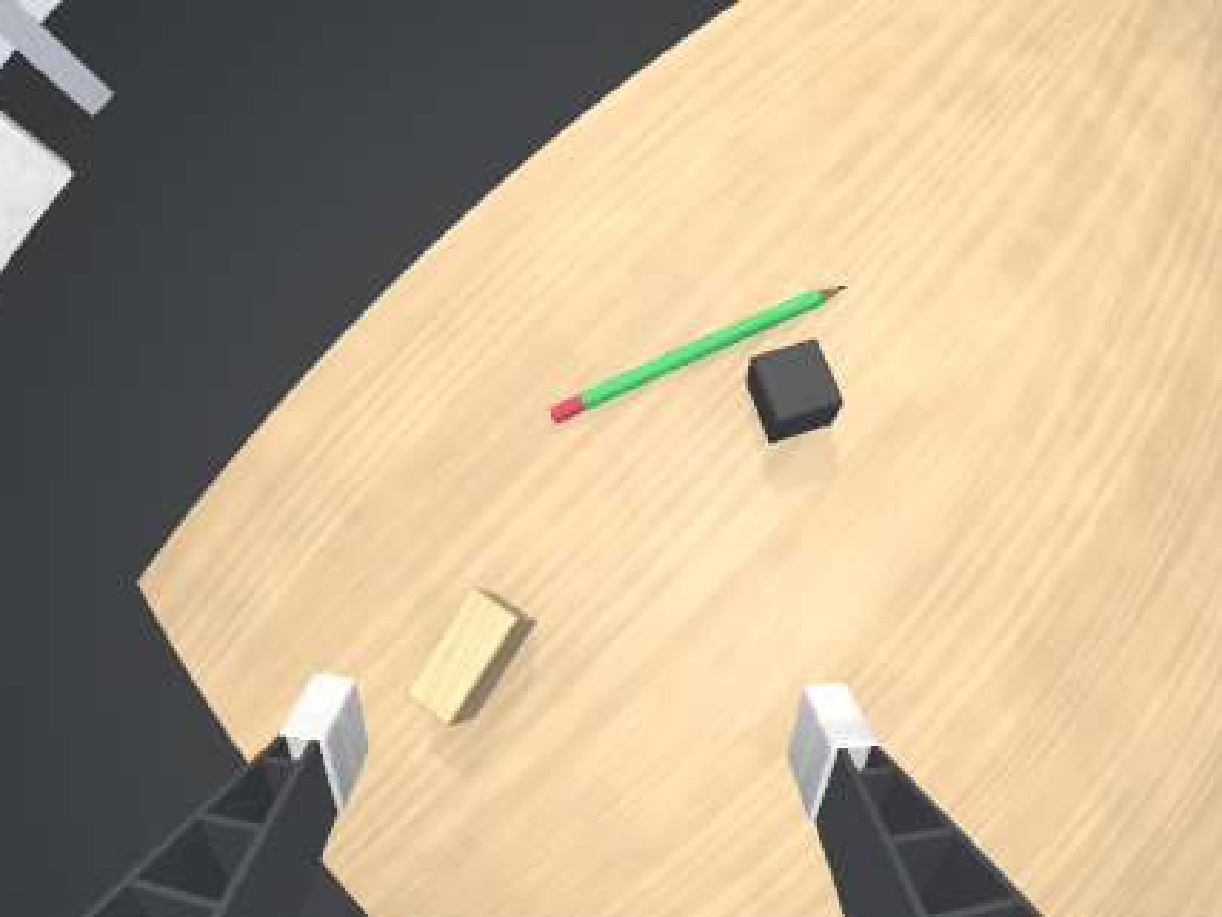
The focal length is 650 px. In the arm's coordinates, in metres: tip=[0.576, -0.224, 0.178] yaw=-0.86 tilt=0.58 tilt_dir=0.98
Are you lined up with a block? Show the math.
Block: pixel (469, 658)
Going straight down, the gripper lands at: (633, 686)
Error right in the picture: about -0.058 m
Error up in the picture: about 0.011 m
Picture right, in the arm's axes = (cos(yaw), sin(yaw)) = (cos(-0.86), sin(-0.86)) = (0.652, -0.758)
Picture up, in the arm's axes = (-sin(yaw), cos(yaw)) = (0.758, 0.652)
Move = error right * picture right + error up * picture up = -0.058 * (0.652, -0.758) + 0.011 * (0.758, 0.652) = (-0.029, 0.051) m
New position = tip + move = (0.576, -0.224) + (-0.029, 0.051) = (0.547, -0.173) m
Distance to move = sqrt((-0.029)^2 + 0.051^2) = 0.059 m
Lined up (within 0.02 m)? 0.059 >= 0.02, so no
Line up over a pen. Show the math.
Pen: pixel (692, 352)
Going straight down, the gripper lands at: (633, 686)
Error right in the picture: about 0.025 m
Error up in the picture: about 0.138 m
Picture right, in the arm's axes = (cos(yaw), sin(yaw)) = (cos(-0.86), sin(-0.86)) = (0.652, -0.758)
Picture up, in the arm's axes = (-sin(yaw), cos(yaw)) = (0.758, 0.652)
Move = error right * picture right + error up * picture up = 0.025 * (0.652, -0.758) + 0.138 * (0.758, 0.652) = (0.121, 0.071) m
New position = tip + move = (0.576, -0.224) + (0.121, 0.071) = (0.697, -0.153) m
Distance to move = sqrt(0.121^2 + 0.071^2) = 0.140 m
Lined up to begin with (within 0.02 m)? 0.140 >= 0.02, so no
